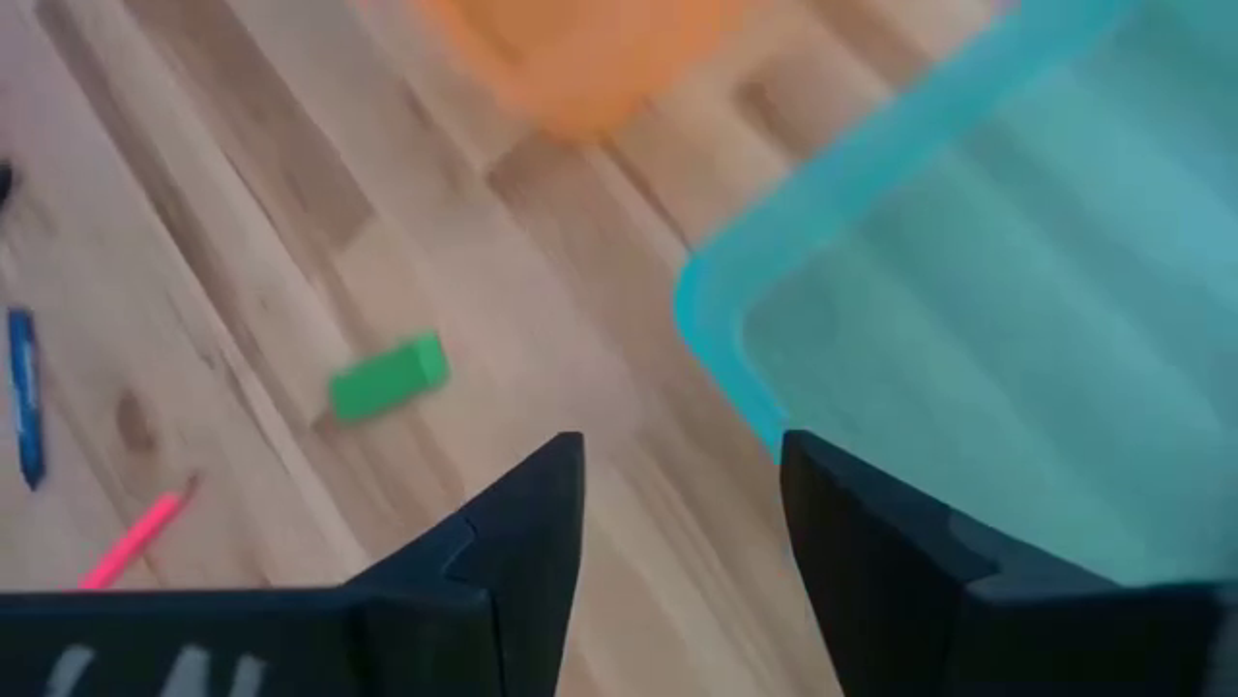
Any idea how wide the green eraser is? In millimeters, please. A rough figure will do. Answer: Approx. 21 mm.
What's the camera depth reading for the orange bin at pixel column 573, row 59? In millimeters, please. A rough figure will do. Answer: Approx. 250 mm.
